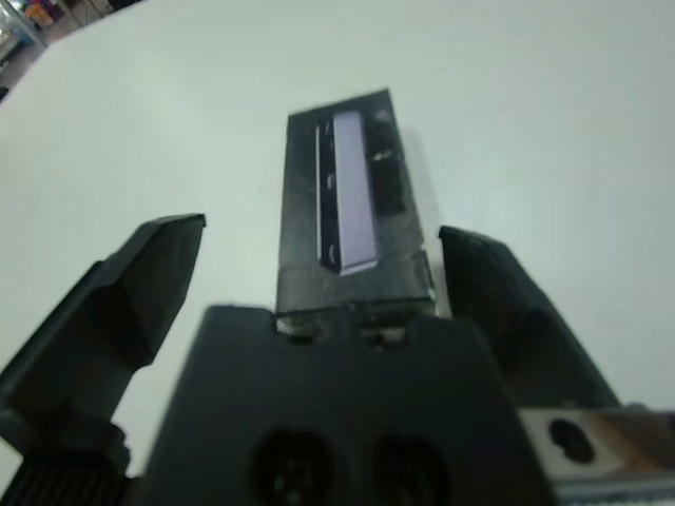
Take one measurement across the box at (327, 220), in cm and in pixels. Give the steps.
Real span: about 5.4 cm
Endpoints: (280, 231), (414, 202)
Span in pixels = sqrt((414 - 280)^2 + (231 - 202)^2) = 137 px
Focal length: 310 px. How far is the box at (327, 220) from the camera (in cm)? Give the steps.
Distance = focal length * real span / span in pixels = 310 * 5.4 / 137 = 12.2 cm
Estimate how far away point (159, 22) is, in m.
0.41
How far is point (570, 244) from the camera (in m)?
0.12
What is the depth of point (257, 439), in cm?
4.1
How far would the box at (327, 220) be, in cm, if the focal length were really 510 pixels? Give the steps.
Distance = focal length * real span / span in pixels = 510 * 5.4 / 137 = 20.1 cm
